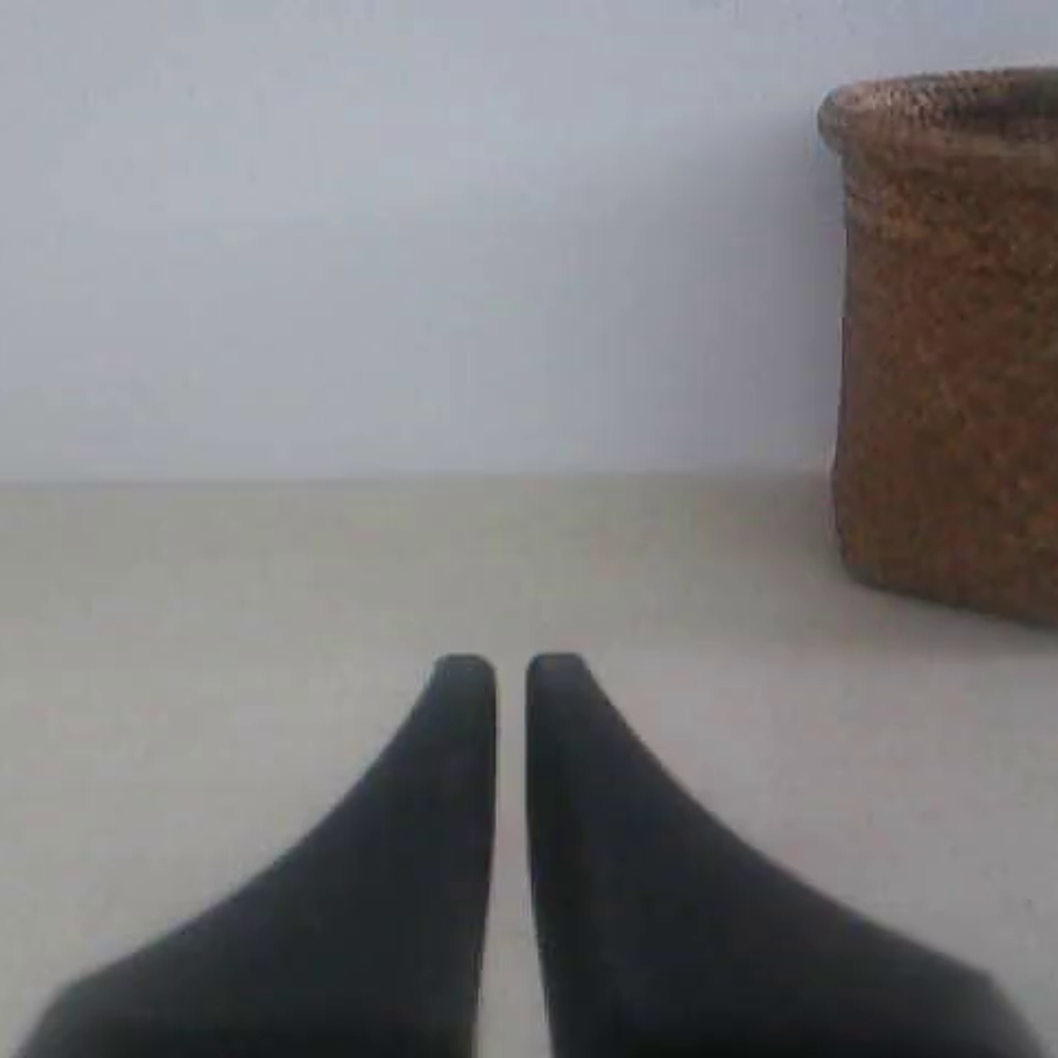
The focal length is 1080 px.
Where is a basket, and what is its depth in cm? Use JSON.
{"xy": [1032, 355], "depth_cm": 46.5}
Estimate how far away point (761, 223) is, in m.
0.63
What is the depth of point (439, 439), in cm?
69.3
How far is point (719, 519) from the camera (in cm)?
64.5
